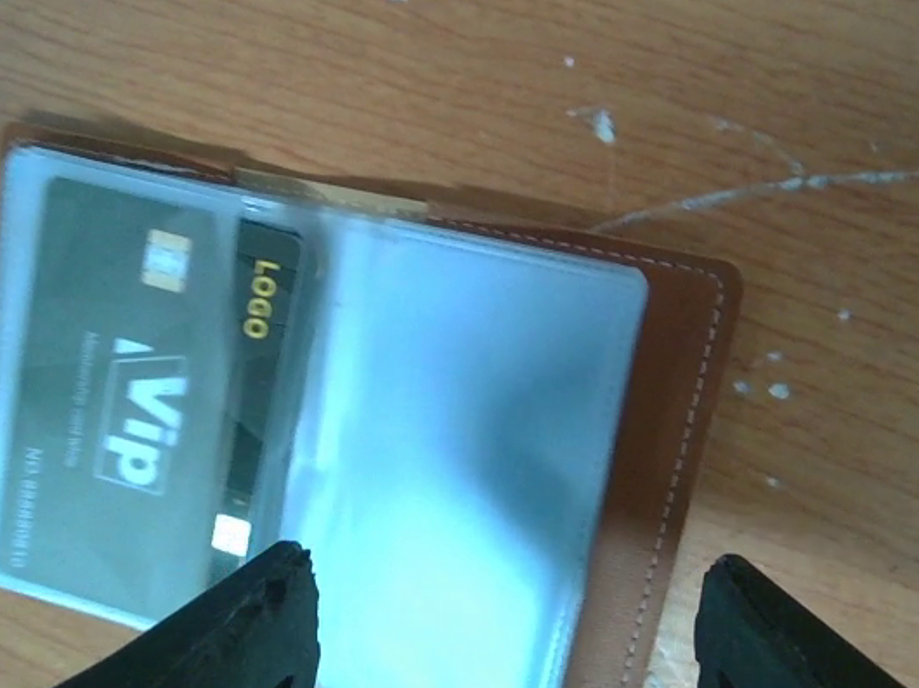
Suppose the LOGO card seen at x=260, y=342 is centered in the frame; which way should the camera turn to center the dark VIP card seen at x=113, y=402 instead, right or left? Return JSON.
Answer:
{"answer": "left"}
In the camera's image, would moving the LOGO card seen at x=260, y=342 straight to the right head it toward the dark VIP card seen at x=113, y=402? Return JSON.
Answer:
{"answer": "no"}
